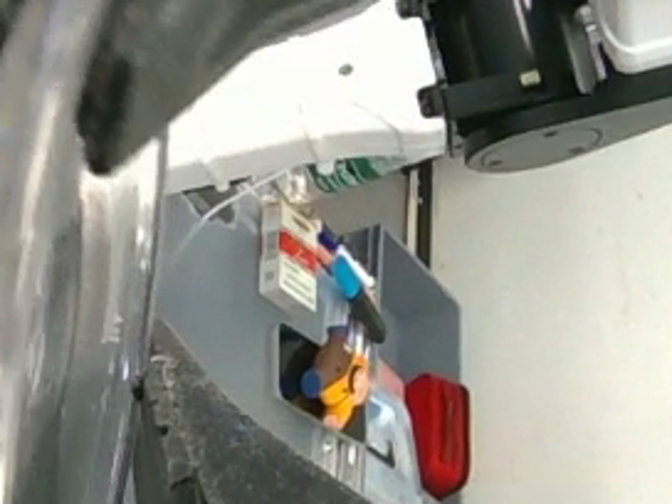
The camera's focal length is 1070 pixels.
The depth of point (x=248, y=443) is 0.09m.
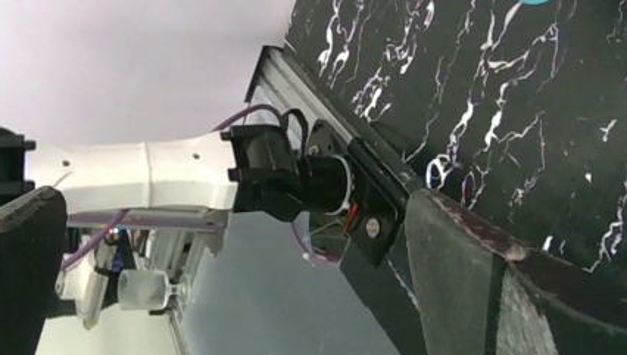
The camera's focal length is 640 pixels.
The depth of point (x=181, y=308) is 1.16m.
